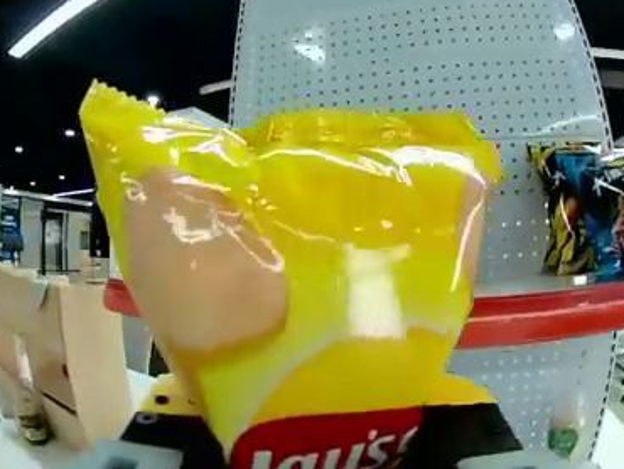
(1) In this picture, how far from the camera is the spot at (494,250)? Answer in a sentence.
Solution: The spot at (494,250) sits about 501 millimetres away.
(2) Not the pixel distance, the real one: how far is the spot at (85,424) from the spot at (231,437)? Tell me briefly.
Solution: ~936 millimetres
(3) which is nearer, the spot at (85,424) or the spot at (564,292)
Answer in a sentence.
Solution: It's the spot at (564,292).
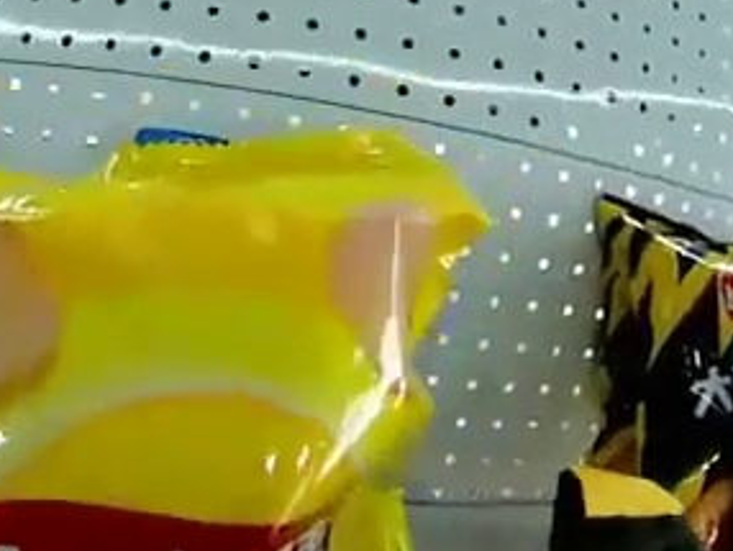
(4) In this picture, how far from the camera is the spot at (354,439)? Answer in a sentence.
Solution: The spot at (354,439) sits about 82 millimetres away.
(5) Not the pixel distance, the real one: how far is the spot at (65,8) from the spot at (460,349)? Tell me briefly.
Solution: ~281 millimetres
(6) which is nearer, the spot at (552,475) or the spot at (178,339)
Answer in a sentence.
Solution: It's the spot at (178,339).
